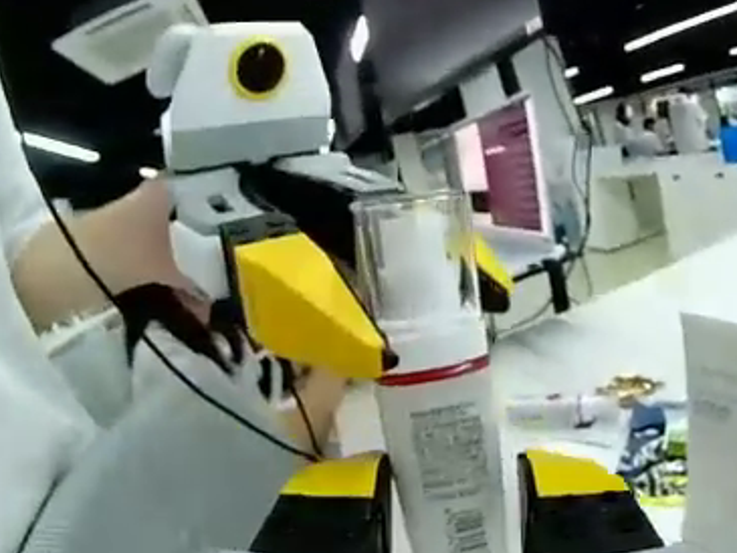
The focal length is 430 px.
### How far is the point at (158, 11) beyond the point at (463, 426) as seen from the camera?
Approx. 208.5 centimetres

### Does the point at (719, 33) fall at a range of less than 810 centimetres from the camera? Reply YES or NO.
YES

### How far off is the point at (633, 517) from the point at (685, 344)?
Approx. 14.8 centimetres

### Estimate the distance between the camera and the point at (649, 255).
Approx. 299.5 centimetres

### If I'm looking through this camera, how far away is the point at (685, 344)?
Approx. 16.7 centimetres

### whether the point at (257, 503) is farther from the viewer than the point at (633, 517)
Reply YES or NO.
YES

